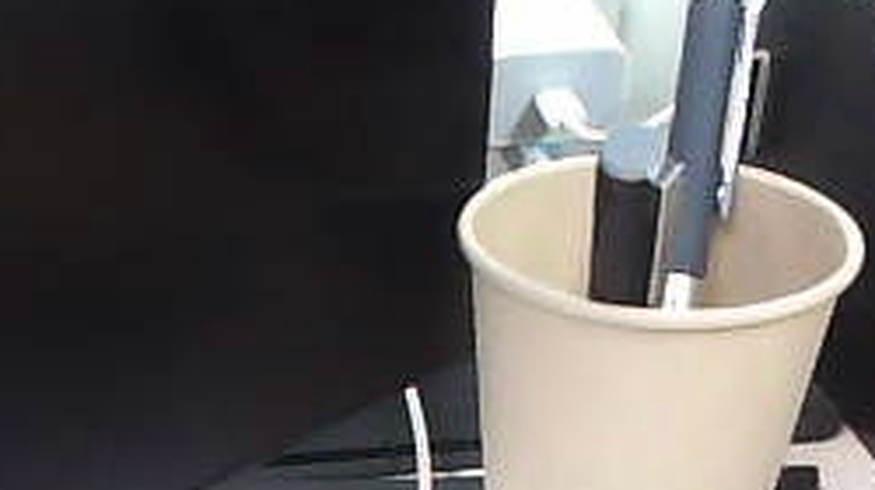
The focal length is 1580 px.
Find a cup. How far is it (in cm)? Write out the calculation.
Position in the image: (638, 425)
Endpoints: (482, 369), (803, 389)
Apparent span = √((803 − 482)² + (389 − 369)²) = 322 px
True span ≈ 6.0 cm
Distance from the camera = focal length × true span ÷ apparent span = 1580 × 6.0 ÷ 322 = 29.4 cm
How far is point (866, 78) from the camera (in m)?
0.39
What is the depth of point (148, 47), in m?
0.26
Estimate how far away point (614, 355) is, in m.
0.29
